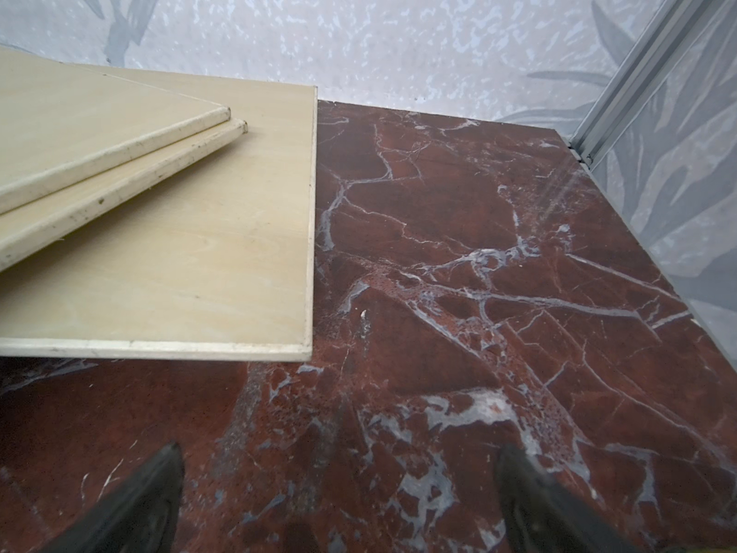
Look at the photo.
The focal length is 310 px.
Q: quick check: the surface at column 658, row 520 or the surface at column 587, row 126 closer to cam?
A: the surface at column 658, row 520
Q: What's the distance from my viewpoint to the surface at column 674, row 489 (metres)?
A: ~0.176 m
Q: Taking depth into account, what's the distance between the surface at column 635, row 249 and the surface at column 658, row 520 (metres)?
A: ~0.206 m
Q: Checking: how far is the surface at column 117, row 179 from my camera right now (metres)?
A: ~0.132 m
